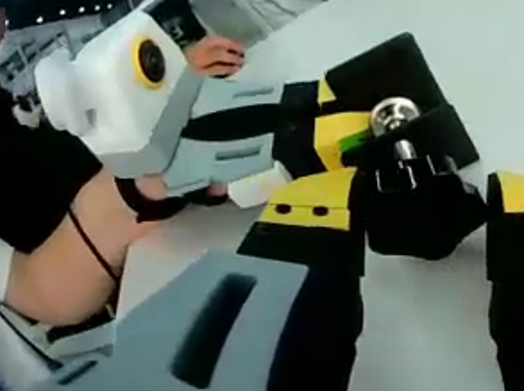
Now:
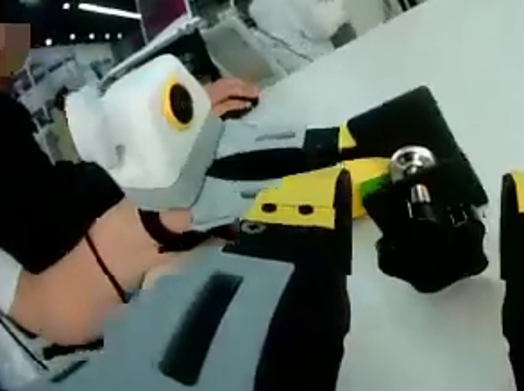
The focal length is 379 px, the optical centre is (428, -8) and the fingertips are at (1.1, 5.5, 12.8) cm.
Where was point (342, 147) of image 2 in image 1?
[322, 101]
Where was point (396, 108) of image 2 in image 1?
[376, 57]
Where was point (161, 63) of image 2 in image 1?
[131, 20]
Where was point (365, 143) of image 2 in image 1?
[345, 96]
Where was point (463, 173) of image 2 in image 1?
[448, 124]
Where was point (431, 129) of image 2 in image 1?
[414, 78]
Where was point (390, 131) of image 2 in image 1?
[371, 82]
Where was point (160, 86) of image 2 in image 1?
[129, 44]
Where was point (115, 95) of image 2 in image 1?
[85, 58]
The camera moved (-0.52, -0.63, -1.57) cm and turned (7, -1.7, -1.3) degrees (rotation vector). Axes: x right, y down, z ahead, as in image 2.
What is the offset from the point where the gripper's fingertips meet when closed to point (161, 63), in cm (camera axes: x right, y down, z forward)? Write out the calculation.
Match in image 1: (131, 20)
Lens distortion: too large to triangulate
Depth by eye ≈ 16.5 cm
Right of the camera ≈ -14.5 cm
Down from the camera ≈ 3.9 cm
Offset = (right, down, depth) - fingertips = (-14.5, 3.9, 16.5) - (1.1, 5.5, 12.8) = (-15.6, -1.6, 3.7) cm
Is that point where the fingertips would close? no
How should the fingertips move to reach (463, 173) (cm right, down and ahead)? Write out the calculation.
Match in image 1: (448, 124)
Lens distortion: too large to triangulate
Depth by eye ≈ 11.6 cm
Right of the camera ≈ 1.1 cm
Down from the camera ≈ 6.1 cm
Offset = (right, down, depth) - fingertips = (1.1, 6.1, 11.6) - (1.1, 5.5, 12.8) = (0.0, 0.6, -1.2) cm
Is that point where the fingertips would close? yes
